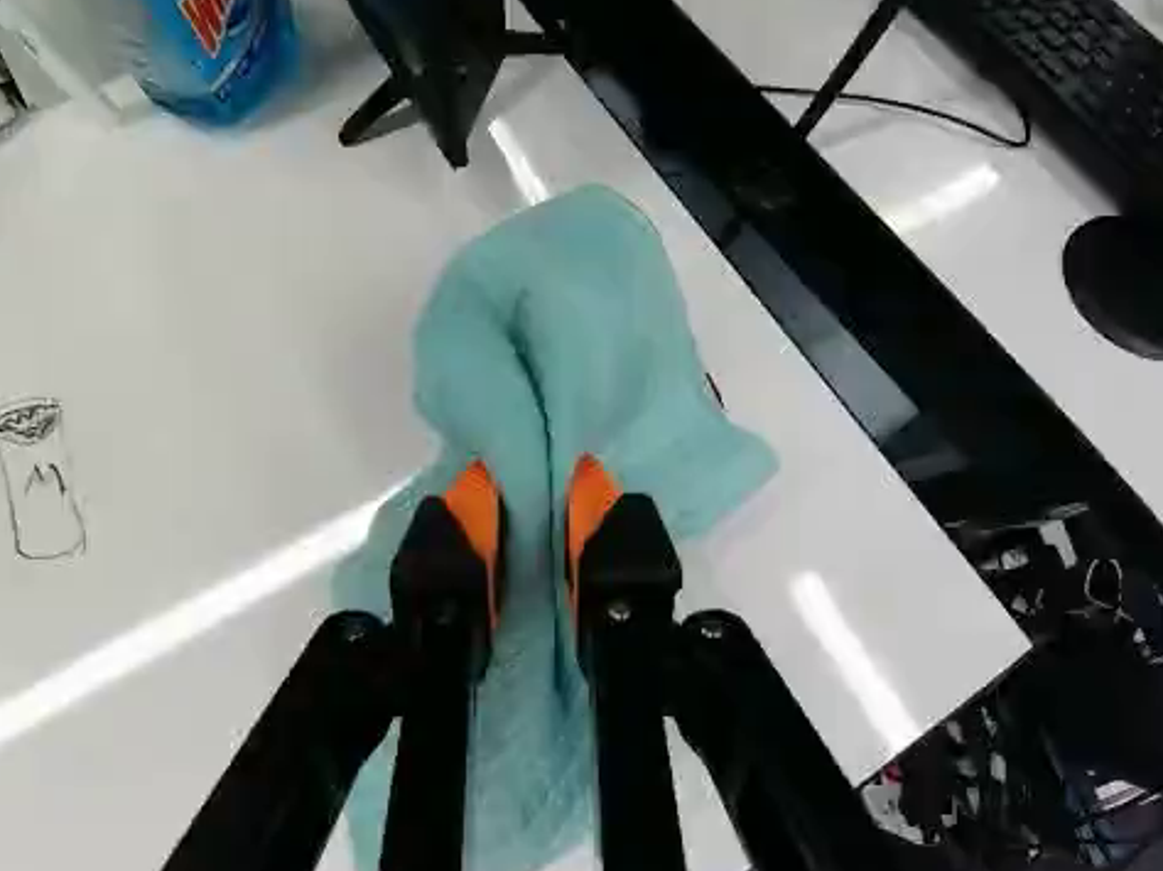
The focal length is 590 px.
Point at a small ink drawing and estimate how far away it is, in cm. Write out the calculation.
Pixel: (38, 479)
Endpoints: (5, 487), (68, 474)
Span in the image = sqrt((68 - 5)^2 + (487 - 474)^2) = 64 px
Physical span: about 3.3 cm
Distance = focal length * physical span / span in the image = 590 * 3.3 / 64 = 30.4 cm
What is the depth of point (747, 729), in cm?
10.2
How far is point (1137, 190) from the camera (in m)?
0.321
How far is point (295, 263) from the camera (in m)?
0.338
